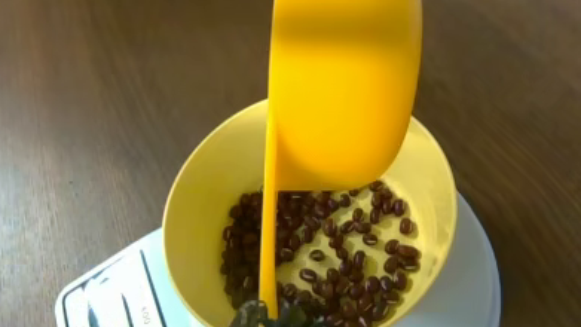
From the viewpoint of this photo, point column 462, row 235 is 8.6 in away.
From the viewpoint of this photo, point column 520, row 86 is 12.2 in away.
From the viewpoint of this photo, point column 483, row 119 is 11.9 in away.
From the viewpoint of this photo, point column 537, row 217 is 10.2 in away.
